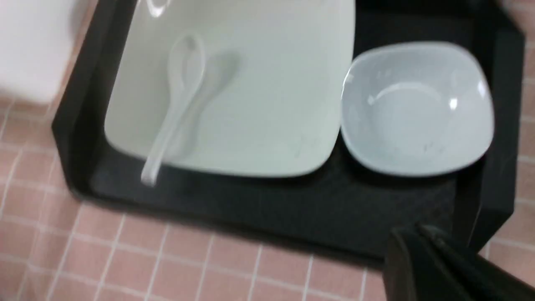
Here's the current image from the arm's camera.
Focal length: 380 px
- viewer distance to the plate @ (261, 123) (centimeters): 38.2
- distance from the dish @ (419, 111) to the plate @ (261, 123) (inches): 6.0
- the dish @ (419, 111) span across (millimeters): 127
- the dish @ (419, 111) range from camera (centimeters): 36.3
